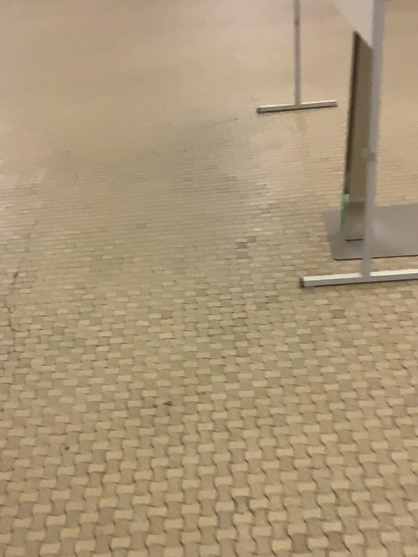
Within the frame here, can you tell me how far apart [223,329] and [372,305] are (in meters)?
0.48

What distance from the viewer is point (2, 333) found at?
92.7 inches

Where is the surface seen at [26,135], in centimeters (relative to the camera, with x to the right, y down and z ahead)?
(-100, -78, 400)

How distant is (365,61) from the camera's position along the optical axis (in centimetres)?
242

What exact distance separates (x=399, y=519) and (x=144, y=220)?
1.74m

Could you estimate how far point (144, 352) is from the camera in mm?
2187

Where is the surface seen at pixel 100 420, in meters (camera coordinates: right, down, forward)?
(-0.29, 0.39, 1.94)

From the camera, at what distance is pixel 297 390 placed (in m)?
1.97

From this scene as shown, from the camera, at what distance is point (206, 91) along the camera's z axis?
4.39 metres

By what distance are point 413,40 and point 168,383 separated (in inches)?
150

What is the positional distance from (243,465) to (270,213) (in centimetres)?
138

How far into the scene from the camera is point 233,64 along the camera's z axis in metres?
4.87

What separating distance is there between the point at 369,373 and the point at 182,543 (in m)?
0.75

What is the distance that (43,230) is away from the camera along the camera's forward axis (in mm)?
2973

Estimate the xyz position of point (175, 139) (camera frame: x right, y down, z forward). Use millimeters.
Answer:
(-171, -711, 3738)

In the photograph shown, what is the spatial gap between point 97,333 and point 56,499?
0.70 m

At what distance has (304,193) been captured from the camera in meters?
3.06

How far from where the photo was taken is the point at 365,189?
8.07ft
